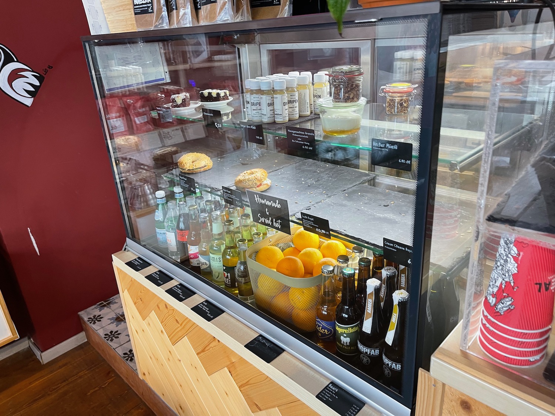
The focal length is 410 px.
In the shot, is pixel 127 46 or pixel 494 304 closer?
pixel 494 304

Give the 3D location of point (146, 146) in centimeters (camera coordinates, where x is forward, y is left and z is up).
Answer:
(179, 57, 26)

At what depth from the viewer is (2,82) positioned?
2.12 metres

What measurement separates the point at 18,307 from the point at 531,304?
2.80m

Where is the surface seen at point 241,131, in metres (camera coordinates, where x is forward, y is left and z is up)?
(1.40, 0.12, 0.26)

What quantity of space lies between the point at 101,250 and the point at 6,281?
55 cm

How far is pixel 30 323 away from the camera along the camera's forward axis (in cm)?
253

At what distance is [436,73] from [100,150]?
2320mm

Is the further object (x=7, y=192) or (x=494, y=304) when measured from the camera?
(x=7, y=192)

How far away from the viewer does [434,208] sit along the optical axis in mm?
773

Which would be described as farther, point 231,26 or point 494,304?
point 231,26

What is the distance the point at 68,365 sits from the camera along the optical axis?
2.53m

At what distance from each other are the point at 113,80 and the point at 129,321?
1.12 metres

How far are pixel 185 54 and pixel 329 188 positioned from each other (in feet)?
2.36

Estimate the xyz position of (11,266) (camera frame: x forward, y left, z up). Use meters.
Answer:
(2.37, 1.52, -0.34)

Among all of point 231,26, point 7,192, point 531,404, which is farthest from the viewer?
point 7,192

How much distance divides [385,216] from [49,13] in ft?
7.02

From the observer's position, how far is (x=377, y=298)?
1.04 metres

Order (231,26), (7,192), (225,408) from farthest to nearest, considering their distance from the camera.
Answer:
(7,192) → (225,408) → (231,26)

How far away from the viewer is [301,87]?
4.30 feet

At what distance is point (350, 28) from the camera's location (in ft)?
2.75

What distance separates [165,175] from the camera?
5.82ft

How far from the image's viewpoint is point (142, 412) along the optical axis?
218 cm
